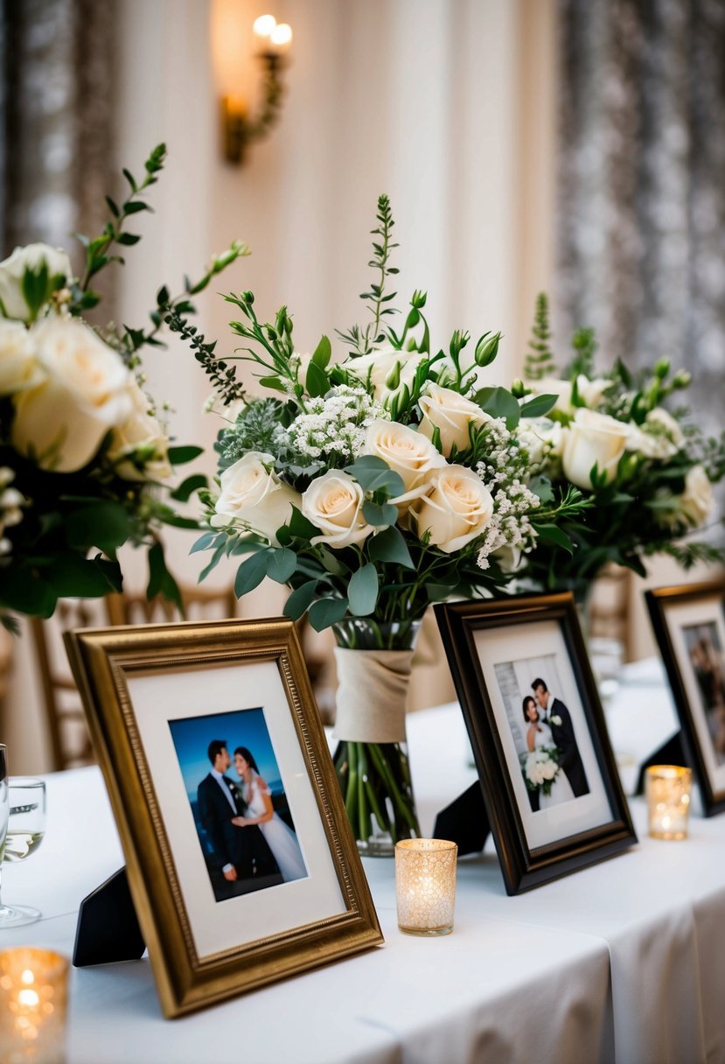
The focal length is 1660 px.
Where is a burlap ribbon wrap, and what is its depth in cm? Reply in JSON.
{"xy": [372, 695], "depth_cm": 137.9}
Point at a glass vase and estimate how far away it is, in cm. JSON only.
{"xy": [374, 730], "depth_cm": 137.8}
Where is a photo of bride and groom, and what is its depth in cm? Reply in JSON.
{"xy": [237, 804], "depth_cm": 115.1}
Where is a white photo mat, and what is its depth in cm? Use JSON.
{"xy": [180, 816], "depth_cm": 110.8}
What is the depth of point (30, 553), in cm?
109.5
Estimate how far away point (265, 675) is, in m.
1.202
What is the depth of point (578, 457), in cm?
156.2
